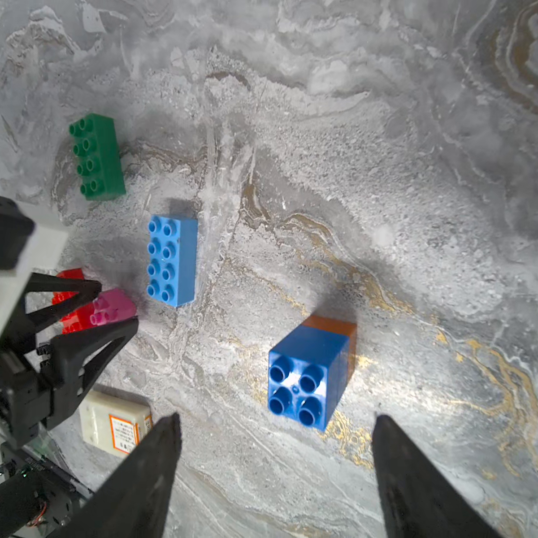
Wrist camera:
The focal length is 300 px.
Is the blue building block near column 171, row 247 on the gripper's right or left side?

left

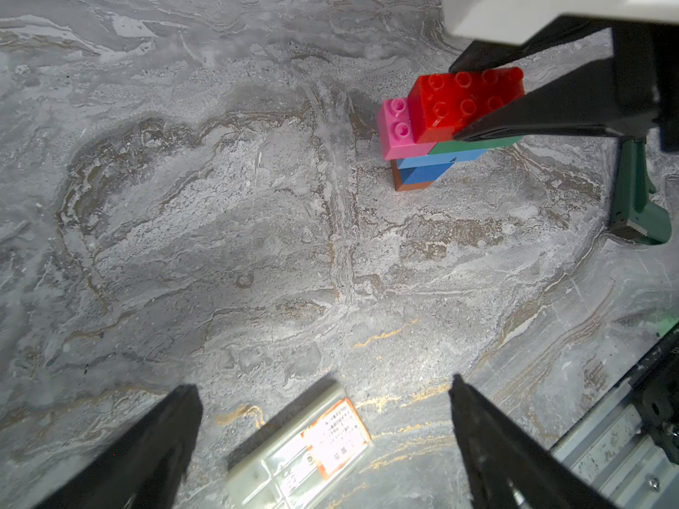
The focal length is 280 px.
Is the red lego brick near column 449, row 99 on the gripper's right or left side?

right

